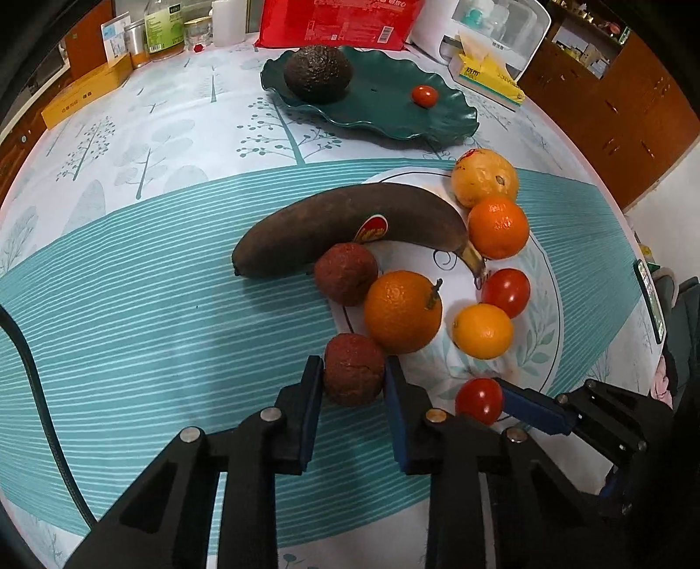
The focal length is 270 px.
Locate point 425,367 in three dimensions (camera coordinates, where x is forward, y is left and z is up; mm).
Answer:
(140, -42, -38)

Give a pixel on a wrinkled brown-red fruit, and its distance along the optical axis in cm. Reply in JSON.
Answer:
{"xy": [353, 370], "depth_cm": 10.2}

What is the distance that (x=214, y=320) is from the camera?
0.127 metres

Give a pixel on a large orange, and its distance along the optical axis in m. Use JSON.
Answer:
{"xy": [403, 312], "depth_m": 0.112}

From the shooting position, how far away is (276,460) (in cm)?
6.5

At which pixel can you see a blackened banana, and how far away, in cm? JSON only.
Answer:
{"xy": [346, 223], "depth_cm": 13.1}

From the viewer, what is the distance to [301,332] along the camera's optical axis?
135 mm

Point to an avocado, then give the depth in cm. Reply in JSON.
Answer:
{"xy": [317, 73], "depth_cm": 17.0}

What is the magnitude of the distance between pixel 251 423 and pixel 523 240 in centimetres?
18.1

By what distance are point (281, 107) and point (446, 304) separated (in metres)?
0.228

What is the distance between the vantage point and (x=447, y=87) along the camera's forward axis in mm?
256

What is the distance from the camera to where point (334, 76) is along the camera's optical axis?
6.99 inches

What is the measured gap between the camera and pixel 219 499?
0.094 meters

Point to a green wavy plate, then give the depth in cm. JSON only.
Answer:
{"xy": [446, 118], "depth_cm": 23.5}

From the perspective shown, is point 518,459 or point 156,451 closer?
point 518,459

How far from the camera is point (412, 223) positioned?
145 millimetres

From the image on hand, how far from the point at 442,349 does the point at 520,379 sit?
67 mm

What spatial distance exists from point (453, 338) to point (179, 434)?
0.449ft

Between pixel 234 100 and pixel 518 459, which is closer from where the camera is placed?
pixel 518 459

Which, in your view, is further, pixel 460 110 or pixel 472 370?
pixel 460 110

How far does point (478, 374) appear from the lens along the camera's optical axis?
144 millimetres

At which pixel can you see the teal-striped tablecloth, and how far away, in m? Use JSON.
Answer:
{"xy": [131, 315], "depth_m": 0.117}

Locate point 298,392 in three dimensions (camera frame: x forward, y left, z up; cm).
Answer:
(9.1, 1.8, -3.4)
